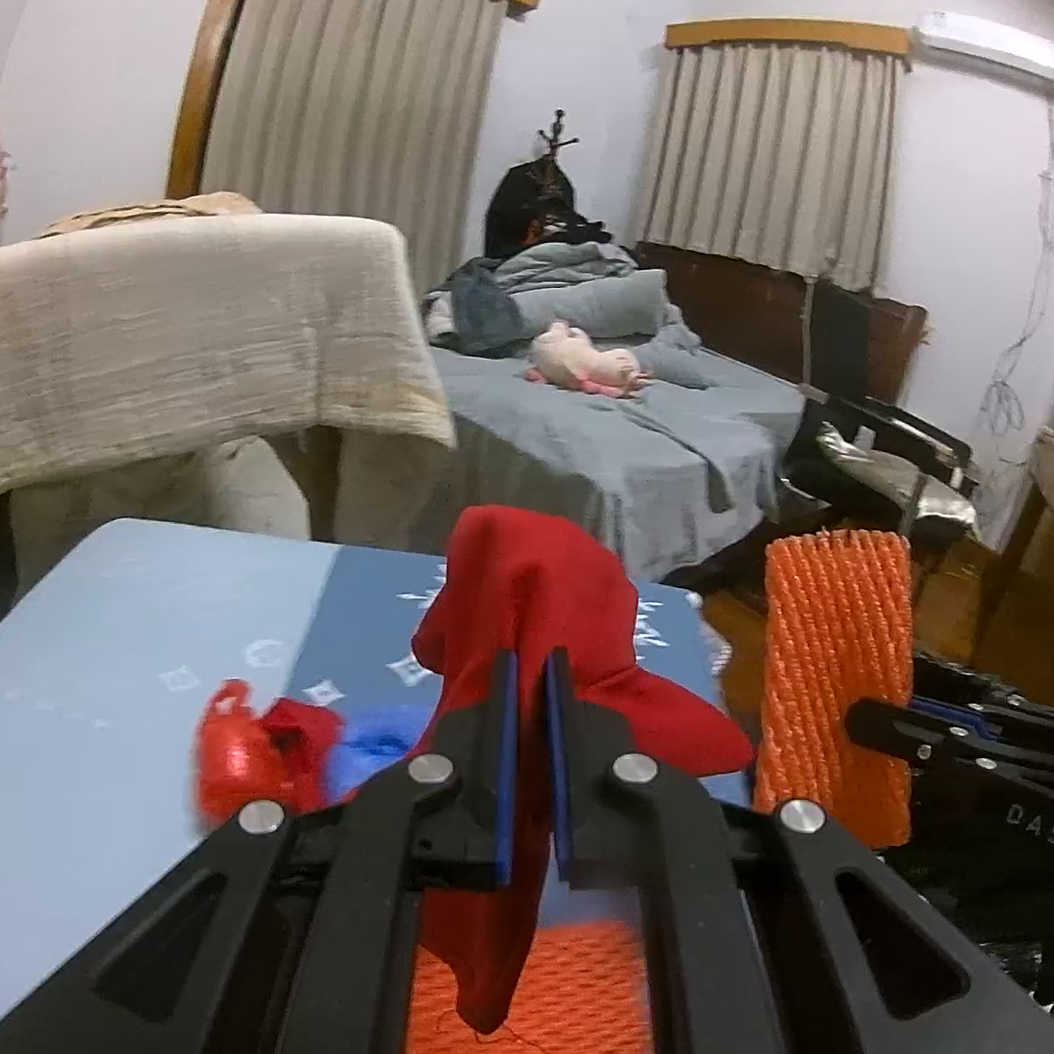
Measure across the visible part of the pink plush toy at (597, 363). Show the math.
Real span ≈ 30.4 cm
Opposite edges: (531, 346), (648, 377)
Span in the image = √((648 - 531)² + (377 - 346)²) = 121 px
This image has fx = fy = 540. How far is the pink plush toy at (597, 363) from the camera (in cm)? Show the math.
Depth = focal length × real span / span in the image = 540 × 30.4 / 121 = 135.7 cm
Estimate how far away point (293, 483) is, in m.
1.65
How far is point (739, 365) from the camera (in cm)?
240.7
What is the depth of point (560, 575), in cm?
13.4
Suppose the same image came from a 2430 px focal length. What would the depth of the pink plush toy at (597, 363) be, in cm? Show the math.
Depth = focal length × real span / span in the image = 2430 × 30.4 / 121 = 610.5 cm
